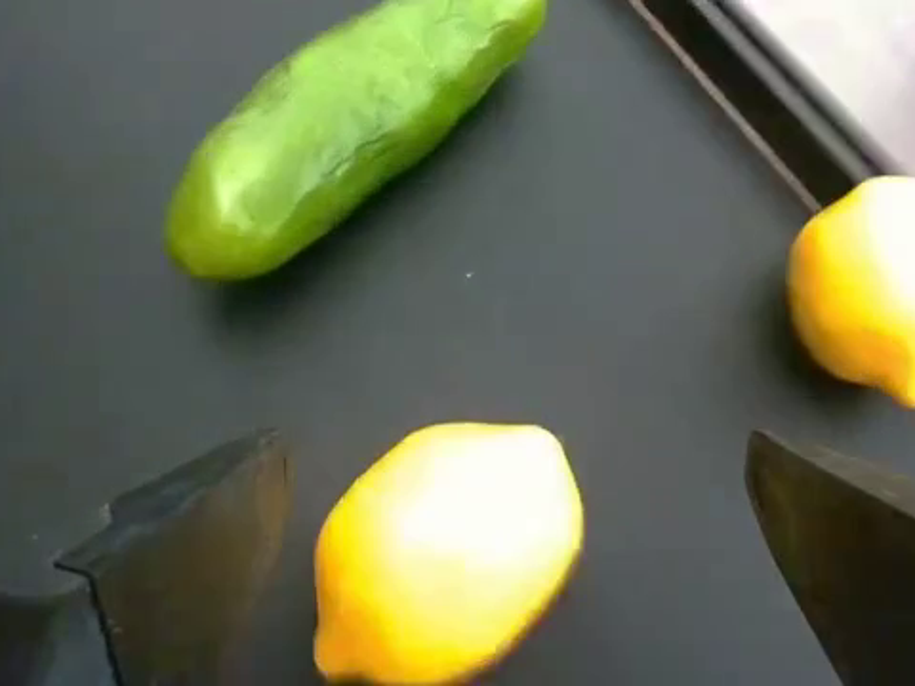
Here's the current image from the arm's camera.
**Question:** Looking at the image, how far left or right of the fingertips is the round yellow toy lemon located at (450, 542)?
**Answer:** 0.014 m to the left.

**Question:** how far do I still have to push forward to be even with the round yellow toy lemon located at (450, 542)
**Answer:** 0.009 m.

